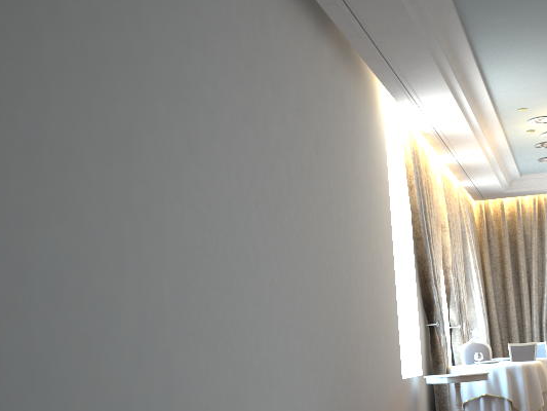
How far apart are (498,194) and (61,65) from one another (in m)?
14.6

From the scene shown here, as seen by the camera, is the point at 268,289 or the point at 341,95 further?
the point at 341,95

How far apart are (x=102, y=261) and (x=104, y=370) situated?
50 centimetres

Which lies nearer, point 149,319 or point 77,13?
point 77,13

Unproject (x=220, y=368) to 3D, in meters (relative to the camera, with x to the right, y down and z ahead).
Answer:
(-0.32, 0.98, 5.51)

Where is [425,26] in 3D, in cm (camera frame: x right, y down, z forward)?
(143, -169, 857)

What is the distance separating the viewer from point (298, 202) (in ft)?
24.3

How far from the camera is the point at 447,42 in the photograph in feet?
30.9

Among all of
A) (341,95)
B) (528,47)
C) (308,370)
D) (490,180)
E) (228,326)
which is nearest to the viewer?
(228,326)

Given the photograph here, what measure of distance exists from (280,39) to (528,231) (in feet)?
39.5

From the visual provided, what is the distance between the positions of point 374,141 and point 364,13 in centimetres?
262

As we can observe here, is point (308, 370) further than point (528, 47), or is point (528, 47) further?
point (528, 47)

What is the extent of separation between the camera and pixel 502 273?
1819 cm

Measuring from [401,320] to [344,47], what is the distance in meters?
4.25

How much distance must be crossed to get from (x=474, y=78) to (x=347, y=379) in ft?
14.3

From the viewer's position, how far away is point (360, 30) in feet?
27.8

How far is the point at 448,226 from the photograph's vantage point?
14.8 meters

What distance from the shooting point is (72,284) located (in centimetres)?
407

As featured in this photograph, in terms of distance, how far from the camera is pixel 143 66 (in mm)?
4977

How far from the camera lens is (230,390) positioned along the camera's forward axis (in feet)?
18.5

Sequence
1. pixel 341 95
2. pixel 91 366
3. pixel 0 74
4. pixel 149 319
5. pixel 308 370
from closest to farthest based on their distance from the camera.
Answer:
pixel 0 74 → pixel 91 366 → pixel 149 319 → pixel 308 370 → pixel 341 95

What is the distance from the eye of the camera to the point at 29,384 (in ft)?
12.1

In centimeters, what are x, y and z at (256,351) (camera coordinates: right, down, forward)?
(-12, 98, 612)
